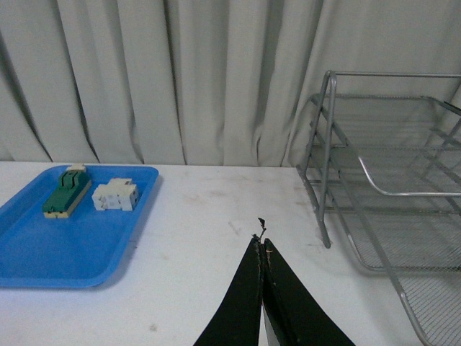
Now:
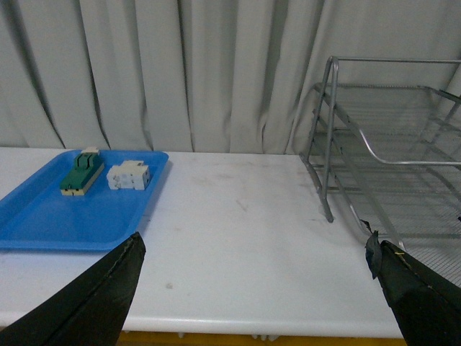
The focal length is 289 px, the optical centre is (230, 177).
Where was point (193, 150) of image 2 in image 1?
[185, 163]
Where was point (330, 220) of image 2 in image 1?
[328, 246]
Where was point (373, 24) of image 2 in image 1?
[374, 33]
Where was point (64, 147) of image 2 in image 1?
[51, 160]
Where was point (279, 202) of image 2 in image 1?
[273, 224]
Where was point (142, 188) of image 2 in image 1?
[129, 209]
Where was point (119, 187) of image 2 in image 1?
[105, 208]
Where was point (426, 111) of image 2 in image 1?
[429, 122]
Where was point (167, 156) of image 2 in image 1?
[157, 171]
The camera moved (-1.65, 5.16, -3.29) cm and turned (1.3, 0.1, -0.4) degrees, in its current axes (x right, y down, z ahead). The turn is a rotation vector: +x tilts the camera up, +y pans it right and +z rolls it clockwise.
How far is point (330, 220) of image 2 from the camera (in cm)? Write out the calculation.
In image 1: (328, 246)
Lens distortion: small
With the camera's turn undone = (328, 246) rotated by (-1.3, -0.1, 0.4) degrees = (327, 254)
Parallax in y = 254 - 220 = 34 px
Pixels from centre = 254 - 177 = 77 px
Depth = (focal length × move down - pixels from centre × move ahead) / parallax = (289 × 5.16 - 77 × (-3.29)) / 34 = (1491.24 - (-253.33)) / 34 = 1744.57 / 34 = 51.3 cm
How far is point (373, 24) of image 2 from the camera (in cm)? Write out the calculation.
In image 1: (374, 33)
Lens distortion: small
With the camera's turn undone = (374, 33) rotated by (-1.3, -0.1, 0.4) degrees = (373, 42)
Parallax in y = 42 - 24 = 18 px
Pixels from centre = 42 - 177 = -135 px
Depth = (focal length × move down - pixels from centre × move ahead) / parallax = (289 × 5.16 - (-135) × (-3.29)) / 18 = (1491.24 - 444.15) / 18 = 1047.09 / 18 = 58.2 cm
